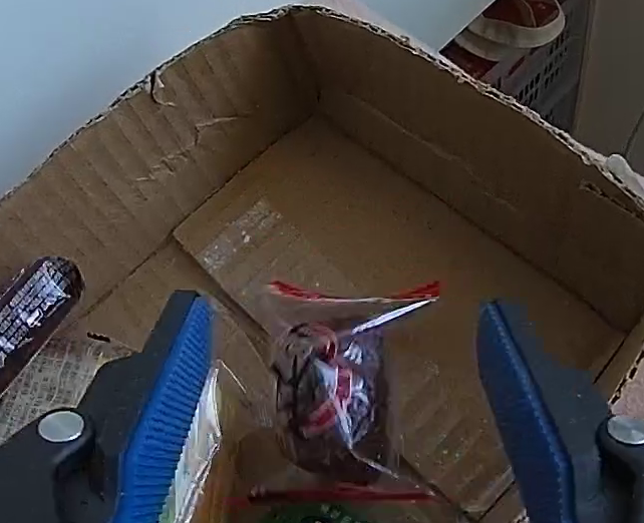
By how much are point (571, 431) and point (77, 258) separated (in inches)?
7.28

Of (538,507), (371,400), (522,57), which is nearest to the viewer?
(538,507)

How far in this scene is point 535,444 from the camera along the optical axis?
0.086 m

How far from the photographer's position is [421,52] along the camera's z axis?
17.4 cm

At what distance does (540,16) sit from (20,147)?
52.3cm

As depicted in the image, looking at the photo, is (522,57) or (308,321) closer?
(308,321)

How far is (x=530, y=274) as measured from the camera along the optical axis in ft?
0.653

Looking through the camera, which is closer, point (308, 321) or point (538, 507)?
point (538, 507)

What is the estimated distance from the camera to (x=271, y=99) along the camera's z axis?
232 millimetres

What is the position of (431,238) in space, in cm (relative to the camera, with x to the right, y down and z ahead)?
(3.8, -0.8, 21.4)

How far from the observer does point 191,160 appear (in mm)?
226

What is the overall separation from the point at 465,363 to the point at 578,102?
2.333 feet

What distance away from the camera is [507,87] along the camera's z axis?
0.625 meters

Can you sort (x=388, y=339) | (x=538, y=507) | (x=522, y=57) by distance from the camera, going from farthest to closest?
(x=522, y=57) > (x=388, y=339) > (x=538, y=507)

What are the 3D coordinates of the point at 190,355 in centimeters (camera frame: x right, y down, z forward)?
(-2.4, 1.8, 11.2)

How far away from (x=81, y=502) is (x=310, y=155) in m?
0.183

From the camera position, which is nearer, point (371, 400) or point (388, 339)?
point (371, 400)

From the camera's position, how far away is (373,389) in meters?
0.164

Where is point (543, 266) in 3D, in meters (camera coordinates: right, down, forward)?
(0.073, 0.003, 0.196)

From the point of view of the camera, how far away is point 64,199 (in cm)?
20.1

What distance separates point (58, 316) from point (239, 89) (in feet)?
0.343

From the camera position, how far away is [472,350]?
0.192 metres

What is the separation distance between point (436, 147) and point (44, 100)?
0.164m
